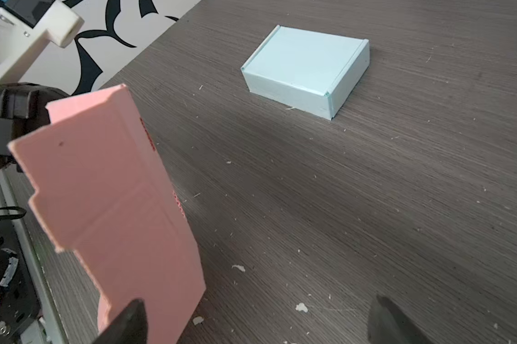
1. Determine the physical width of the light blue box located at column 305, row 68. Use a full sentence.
Measured across, the light blue box located at column 305, row 68 comes to 11.0 centimetres.
